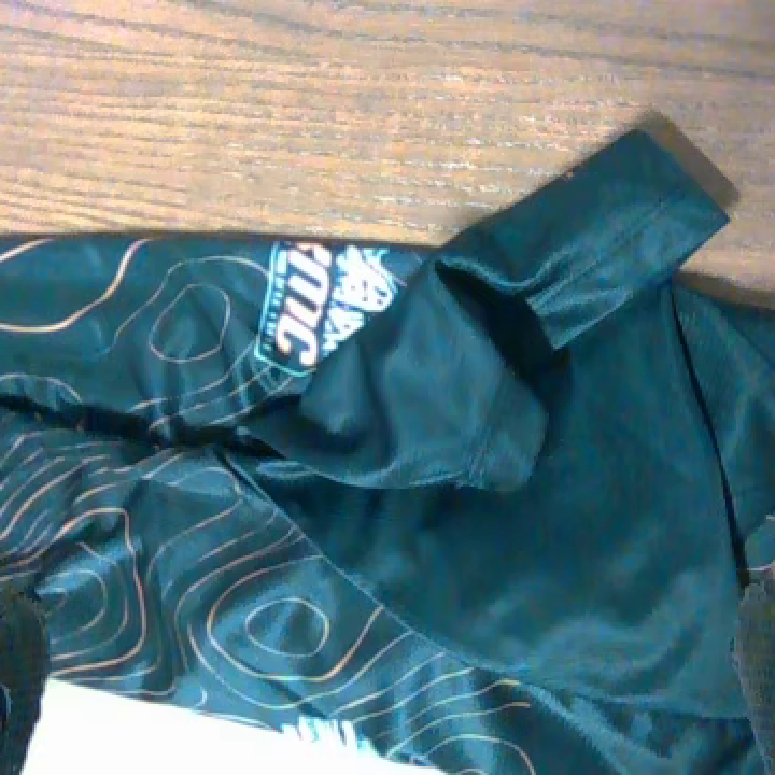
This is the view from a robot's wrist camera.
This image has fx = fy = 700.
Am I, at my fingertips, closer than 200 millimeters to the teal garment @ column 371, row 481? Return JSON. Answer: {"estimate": true}
